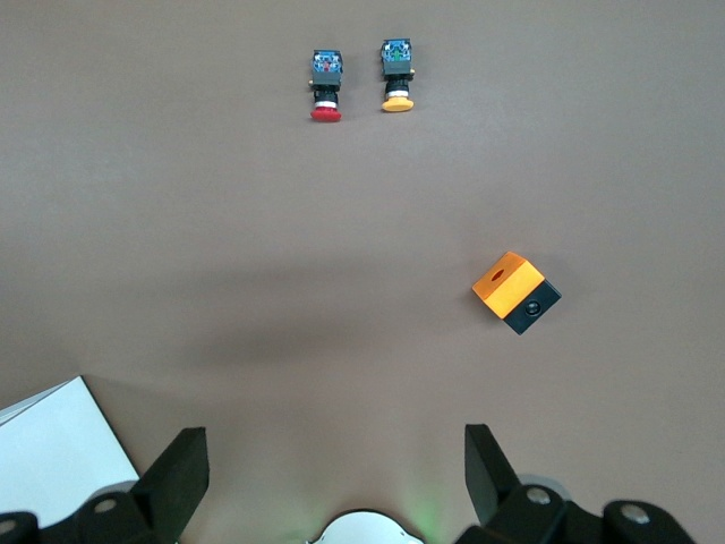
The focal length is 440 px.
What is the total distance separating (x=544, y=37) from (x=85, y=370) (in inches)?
30.69

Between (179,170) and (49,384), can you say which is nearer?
(179,170)

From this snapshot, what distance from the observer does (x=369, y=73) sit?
55.2cm

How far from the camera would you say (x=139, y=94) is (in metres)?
0.566

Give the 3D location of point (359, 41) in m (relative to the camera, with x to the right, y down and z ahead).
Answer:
(-0.007, -0.291, 0.545)

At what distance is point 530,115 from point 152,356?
24.45 inches

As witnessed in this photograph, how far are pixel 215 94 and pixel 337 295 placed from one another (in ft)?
1.009

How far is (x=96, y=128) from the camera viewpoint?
0.576 metres

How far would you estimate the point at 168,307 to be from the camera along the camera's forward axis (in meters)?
0.624

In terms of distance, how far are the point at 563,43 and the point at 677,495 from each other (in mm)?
675

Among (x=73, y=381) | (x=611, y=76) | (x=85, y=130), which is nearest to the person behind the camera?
(x=611, y=76)

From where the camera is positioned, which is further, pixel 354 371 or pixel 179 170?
pixel 354 371

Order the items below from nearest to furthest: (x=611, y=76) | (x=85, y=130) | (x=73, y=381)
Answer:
(x=611, y=76) < (x=85, y=130) < (x=73, y=381)

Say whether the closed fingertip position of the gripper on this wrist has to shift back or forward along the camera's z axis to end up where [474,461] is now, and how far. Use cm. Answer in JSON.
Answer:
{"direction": "back", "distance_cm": 2.4}

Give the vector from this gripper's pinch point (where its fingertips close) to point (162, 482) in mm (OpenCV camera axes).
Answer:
(-43, -4, -48)

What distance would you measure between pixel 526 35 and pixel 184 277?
0.548 meters

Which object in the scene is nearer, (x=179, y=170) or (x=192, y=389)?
(x=179, y=170)

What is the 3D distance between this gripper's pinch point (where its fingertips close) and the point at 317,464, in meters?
0.560

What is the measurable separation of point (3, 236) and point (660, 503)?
3.420ft

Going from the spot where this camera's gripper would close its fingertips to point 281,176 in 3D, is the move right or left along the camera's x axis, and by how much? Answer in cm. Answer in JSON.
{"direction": "left", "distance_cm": 10.0}

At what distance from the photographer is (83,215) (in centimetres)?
60.1

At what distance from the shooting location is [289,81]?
55.7cm

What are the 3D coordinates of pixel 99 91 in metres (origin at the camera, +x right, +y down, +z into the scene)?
(-0.347, -0.238, 0.566)

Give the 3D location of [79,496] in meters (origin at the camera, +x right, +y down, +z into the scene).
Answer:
(-0.367, 0.287, 0.558)

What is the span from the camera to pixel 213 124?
0.571 meters

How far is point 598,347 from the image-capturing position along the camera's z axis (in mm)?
617

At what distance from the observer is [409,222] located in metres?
0.589
